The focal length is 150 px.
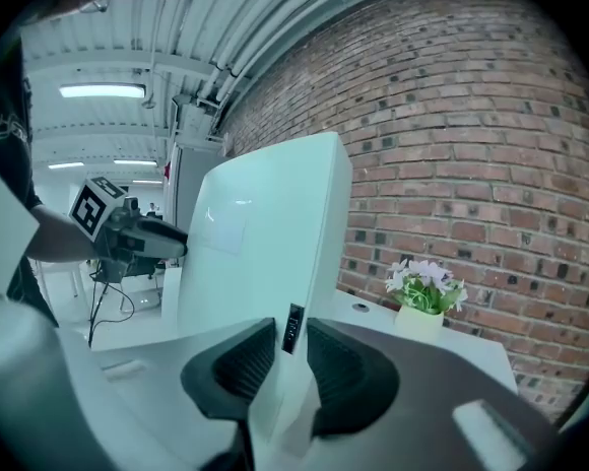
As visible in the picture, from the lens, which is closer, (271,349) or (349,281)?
(271,349)

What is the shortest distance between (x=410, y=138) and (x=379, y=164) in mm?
148

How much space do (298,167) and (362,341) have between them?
0.133 meters

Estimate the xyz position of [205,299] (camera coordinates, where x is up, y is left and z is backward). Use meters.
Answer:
(-0.073, 0.101, -0.151)

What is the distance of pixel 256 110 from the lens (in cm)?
120.4

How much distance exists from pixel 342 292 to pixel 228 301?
21.37 inches

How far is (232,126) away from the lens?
169.2 centimetres

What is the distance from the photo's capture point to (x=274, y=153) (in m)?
0.145

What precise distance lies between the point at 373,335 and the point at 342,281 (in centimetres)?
59.6

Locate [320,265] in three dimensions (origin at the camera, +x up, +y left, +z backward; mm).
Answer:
(-22, -19, -112)

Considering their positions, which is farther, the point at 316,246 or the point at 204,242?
the point at 204,242

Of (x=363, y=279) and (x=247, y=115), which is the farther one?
(x=247, y=115)

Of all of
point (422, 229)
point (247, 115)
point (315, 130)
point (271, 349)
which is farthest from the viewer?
point (247, 115)

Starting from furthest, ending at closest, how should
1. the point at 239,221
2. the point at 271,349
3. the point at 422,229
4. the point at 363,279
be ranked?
the point at 363,279 → the point at 422,229 → the point at 239,221 → the point at 271,349

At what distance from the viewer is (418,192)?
0.416 meters

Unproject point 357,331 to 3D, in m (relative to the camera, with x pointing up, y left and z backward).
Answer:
(-0.056, -0.038, -0.077)

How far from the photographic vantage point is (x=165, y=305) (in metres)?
0.348

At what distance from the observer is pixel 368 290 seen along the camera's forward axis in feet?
1.773

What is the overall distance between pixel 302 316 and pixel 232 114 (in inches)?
100.24

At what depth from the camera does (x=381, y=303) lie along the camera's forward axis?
49.8 centimetres

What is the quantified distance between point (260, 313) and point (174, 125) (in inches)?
81.14

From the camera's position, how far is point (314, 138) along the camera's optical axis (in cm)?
12.9

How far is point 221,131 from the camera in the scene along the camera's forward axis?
205.3cm
